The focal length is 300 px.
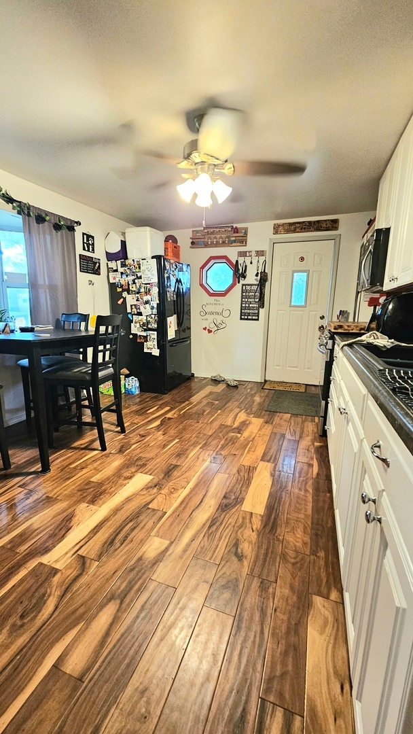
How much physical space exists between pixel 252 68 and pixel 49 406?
2.43 m

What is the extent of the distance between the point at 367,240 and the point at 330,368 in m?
1.34

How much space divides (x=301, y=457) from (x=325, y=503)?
539mm

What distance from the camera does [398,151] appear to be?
2.03 m

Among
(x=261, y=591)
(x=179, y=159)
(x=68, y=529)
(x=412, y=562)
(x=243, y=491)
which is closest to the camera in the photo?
(x=412, y=562)

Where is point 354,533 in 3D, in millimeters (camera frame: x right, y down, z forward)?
(497, 558, 1007)

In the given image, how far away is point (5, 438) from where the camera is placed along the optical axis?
1.97m

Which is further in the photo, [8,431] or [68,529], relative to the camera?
[8,431]

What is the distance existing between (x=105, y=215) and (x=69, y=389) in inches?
87.1

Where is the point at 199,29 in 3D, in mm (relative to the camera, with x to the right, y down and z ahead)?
(-30, -1406, 1254)

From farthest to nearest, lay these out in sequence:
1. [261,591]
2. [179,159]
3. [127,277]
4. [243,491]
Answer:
[127,277] > [179,159] > [243,491] > [261,591]

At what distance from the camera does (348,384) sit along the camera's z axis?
1.45 metres

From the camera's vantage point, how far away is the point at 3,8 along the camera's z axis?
116 cm

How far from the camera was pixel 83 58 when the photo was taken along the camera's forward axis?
1.40m

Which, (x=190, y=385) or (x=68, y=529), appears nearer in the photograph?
(x=68, y=529)

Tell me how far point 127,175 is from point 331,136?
1.63m

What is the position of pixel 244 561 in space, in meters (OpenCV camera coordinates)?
(0.17, 0.86, 1.33)

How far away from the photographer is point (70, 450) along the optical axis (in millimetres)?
2326

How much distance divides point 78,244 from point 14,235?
75 cm

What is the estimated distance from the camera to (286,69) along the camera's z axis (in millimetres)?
1444

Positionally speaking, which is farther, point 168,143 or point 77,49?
point 168,143

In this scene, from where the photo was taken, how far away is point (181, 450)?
232 cm

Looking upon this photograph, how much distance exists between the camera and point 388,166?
2.32 metres
